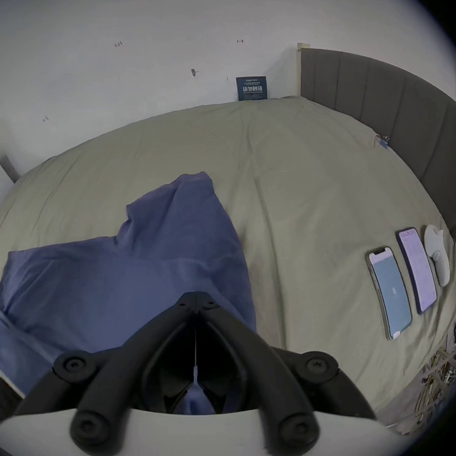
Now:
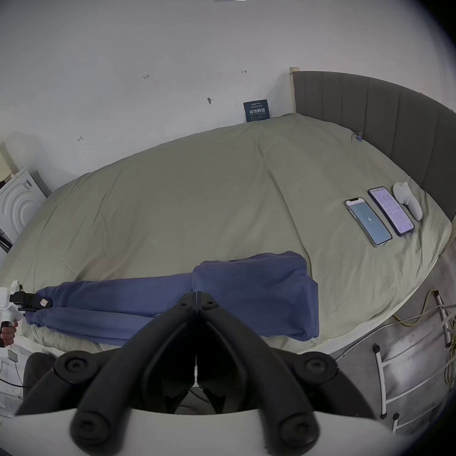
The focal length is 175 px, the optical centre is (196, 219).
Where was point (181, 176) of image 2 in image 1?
[131, 176]
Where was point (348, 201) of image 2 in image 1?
[371, 255]
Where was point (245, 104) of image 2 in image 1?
[238, 80]
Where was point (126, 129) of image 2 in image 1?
[93, 106]
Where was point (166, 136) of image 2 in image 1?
[138, 114]
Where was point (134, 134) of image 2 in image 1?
[102, 112]
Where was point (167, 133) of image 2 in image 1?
[140, 111]
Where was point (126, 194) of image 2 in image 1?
[67, 196]
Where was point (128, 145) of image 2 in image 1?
[95, 124]
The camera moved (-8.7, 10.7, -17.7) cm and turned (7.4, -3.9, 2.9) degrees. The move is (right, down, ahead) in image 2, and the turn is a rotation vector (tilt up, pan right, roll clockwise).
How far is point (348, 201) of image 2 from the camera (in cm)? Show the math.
In image 1: (371, 255)
Lens distortion: too large to triangulate
Estimated depth ≈ 33.2 cm
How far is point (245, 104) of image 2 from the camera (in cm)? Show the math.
In image 1: (238, 80)
Lens distortion: too large to triangulate
Estimated depth ≈ 101.0 cm
